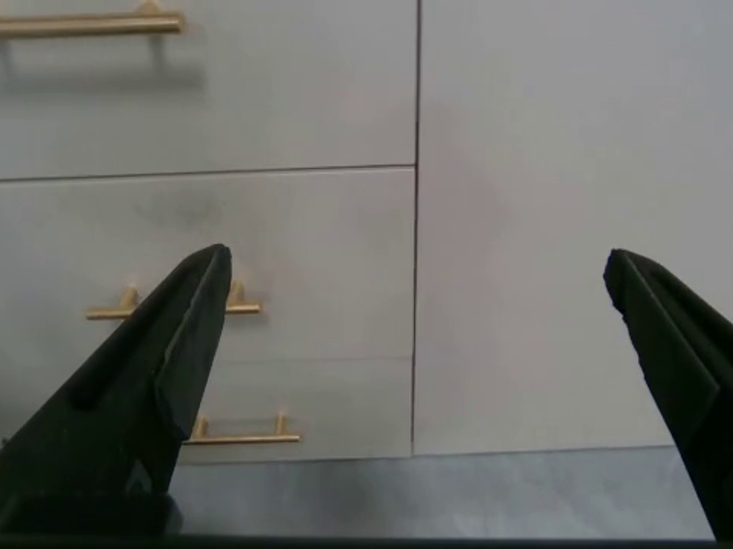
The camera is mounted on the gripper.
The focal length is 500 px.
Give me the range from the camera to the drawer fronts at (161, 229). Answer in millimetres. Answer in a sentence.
The z-distance from the camera to the drawer fronts at (161, 229) is 411 mm.
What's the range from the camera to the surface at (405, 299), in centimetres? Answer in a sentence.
The estimated depth of the surface at (405, 299) from the camera is 47.9 cm.
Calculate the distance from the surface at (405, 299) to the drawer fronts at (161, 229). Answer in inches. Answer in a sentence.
The vector from the surface at (405, 299) to the drawer fronts at (161, 229) has a length of 8.8 in.
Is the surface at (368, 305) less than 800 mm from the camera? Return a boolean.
true
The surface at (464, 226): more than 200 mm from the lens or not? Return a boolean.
true
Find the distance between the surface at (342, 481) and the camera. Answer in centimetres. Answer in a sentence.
The surface at (342, 481) appears at a camera distance of 75.5 cm.
